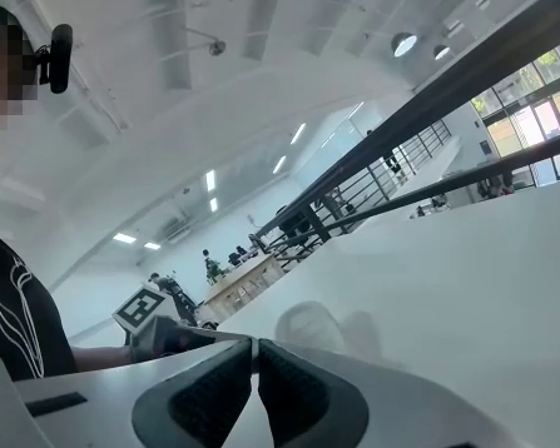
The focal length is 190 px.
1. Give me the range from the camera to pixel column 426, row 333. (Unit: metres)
0.17
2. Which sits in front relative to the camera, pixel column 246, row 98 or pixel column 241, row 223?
pixel column 246, row 98
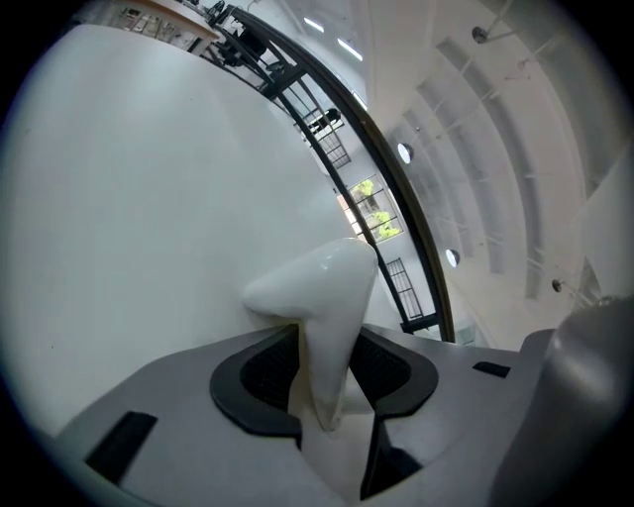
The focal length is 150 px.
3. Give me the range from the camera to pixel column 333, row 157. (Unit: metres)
5.68
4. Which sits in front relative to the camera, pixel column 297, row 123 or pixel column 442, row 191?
pixel column 297, row 123
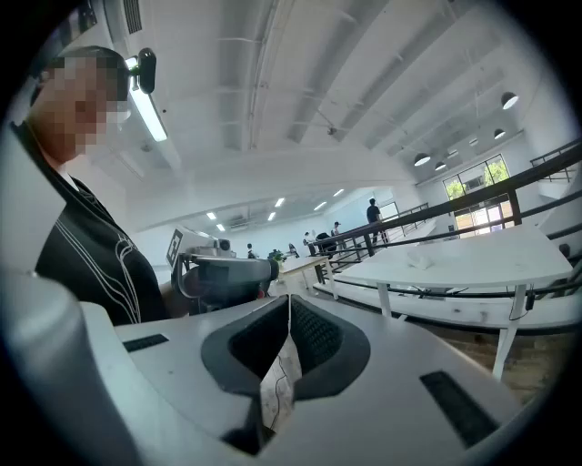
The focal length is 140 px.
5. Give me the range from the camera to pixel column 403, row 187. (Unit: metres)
5.10
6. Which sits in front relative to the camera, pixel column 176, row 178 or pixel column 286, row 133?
pixel column 176, row 178
